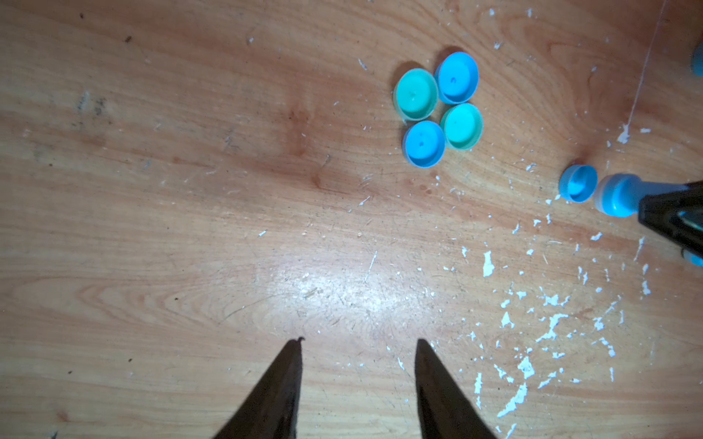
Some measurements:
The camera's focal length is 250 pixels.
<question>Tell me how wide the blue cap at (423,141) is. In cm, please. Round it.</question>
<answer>3 centimeters</answer>
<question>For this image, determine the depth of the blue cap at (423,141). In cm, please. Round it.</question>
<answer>16 centimeters</answer>
